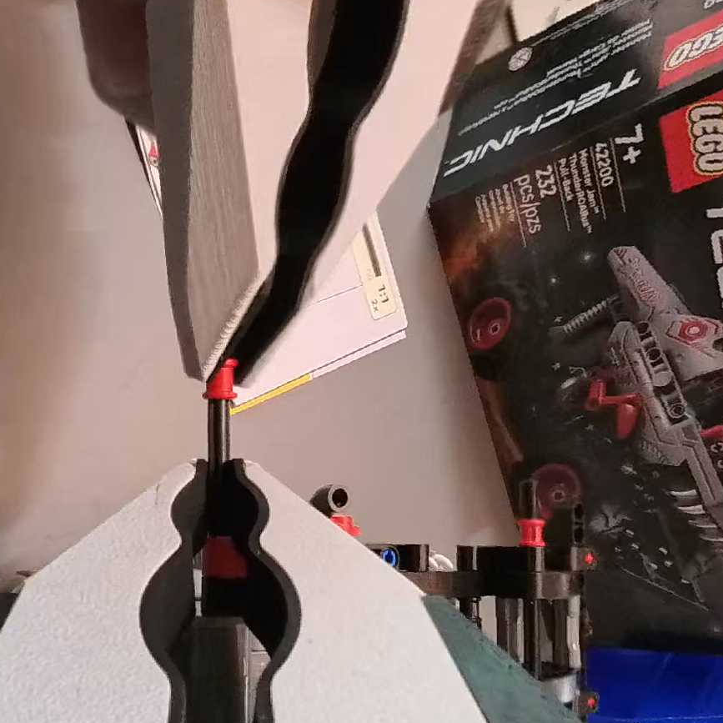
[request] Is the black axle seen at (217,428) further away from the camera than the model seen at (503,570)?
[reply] No.
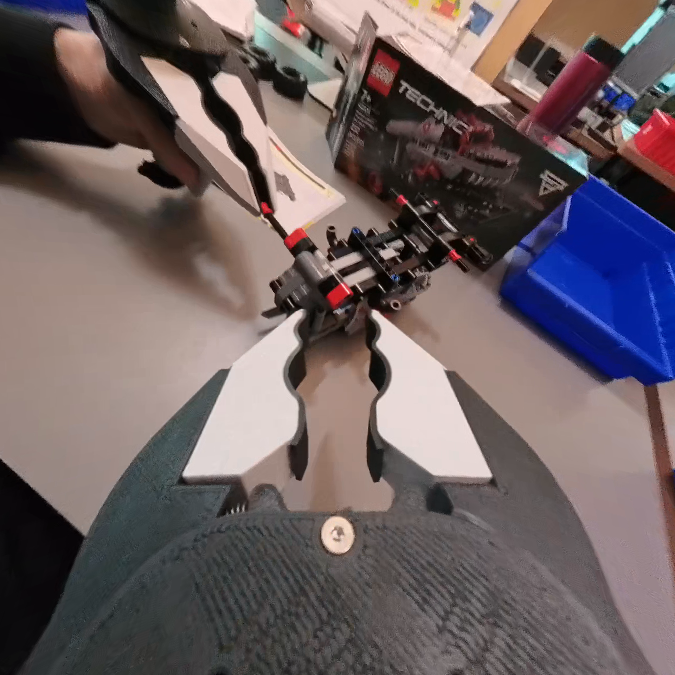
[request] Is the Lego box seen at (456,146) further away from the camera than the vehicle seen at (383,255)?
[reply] Yes.
